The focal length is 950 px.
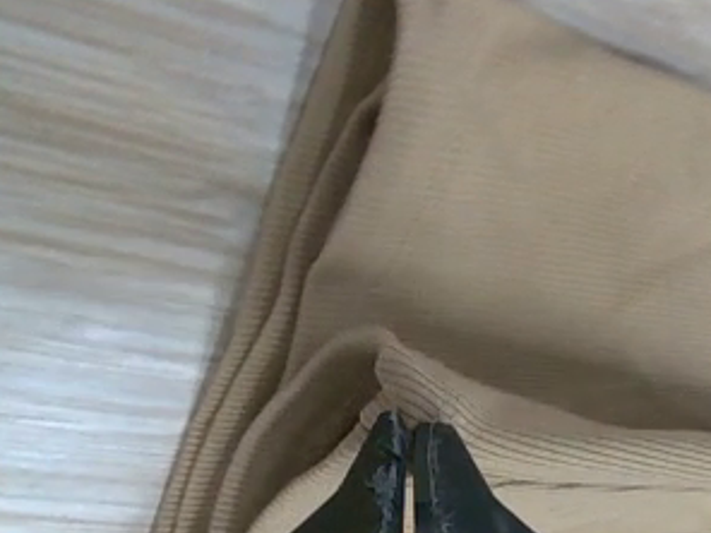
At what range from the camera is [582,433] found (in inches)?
8.16

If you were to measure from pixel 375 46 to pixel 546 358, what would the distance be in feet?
0.258

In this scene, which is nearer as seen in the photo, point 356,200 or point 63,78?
point 63,78

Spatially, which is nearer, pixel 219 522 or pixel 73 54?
pixel 73 54

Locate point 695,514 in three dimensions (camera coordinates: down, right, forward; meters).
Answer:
(0.063, 0.086, 0.228)

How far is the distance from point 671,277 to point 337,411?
0.079 m

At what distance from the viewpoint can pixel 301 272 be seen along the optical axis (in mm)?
176

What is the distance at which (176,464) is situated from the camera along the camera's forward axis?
0.607ft

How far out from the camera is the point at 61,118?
0.507 ft

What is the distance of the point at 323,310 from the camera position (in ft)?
0.594

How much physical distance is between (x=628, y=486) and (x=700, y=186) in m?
0.073

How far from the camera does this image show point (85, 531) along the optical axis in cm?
18.5

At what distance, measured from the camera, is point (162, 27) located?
0.154 m

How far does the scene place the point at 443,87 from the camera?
0.169m

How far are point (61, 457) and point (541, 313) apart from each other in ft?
0.324

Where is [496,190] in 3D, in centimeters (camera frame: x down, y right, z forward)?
(-1.4, 2.7, 18.2)

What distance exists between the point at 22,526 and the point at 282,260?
0.232ft

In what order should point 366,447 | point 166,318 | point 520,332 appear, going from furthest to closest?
point 520,332 → point 166,318 → point 366,447

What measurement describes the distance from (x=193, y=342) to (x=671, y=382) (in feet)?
0.366

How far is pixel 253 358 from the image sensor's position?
18.0cm

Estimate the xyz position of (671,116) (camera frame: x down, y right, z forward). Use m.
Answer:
(-0.030, 0.063, 0.186)

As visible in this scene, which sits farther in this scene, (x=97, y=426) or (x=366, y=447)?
(x=97, y=426)

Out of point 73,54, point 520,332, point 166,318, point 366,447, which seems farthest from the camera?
point 520,332
